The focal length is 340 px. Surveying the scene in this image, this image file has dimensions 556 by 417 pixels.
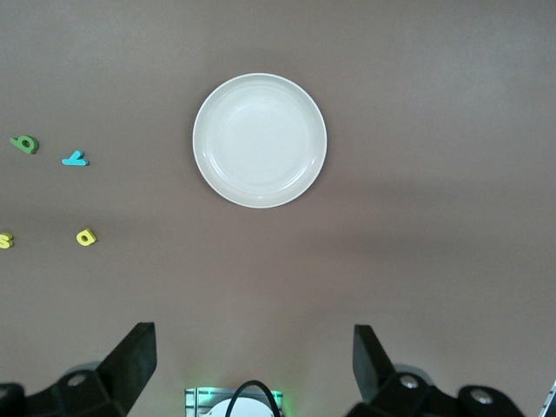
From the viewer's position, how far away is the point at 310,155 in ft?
1.705

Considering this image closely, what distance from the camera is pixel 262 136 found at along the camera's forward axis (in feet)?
1.685

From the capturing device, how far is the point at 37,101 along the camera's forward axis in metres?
0.490

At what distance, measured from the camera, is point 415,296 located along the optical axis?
621mm

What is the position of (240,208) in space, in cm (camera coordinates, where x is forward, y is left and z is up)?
(55.4, 6.6, 0.3)

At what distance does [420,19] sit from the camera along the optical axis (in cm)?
47.7

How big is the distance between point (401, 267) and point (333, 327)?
0.561 ft

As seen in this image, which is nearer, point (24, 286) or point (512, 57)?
point (512, 57)

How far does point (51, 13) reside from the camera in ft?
1.494

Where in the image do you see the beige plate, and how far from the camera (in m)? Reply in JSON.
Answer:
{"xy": [259, 140], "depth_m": 0.515}

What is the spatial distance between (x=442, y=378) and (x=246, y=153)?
1.984 feet

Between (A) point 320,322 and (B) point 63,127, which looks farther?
(A) point 320,322

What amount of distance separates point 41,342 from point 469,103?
85.3cm

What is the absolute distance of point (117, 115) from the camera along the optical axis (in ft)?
1.643

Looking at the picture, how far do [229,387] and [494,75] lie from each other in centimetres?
72.6

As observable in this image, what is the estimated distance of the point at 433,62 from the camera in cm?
49.5

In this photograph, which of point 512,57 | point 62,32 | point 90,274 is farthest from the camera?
point 90,274

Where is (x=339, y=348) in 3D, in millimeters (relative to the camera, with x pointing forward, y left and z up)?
(652, -115, -271)
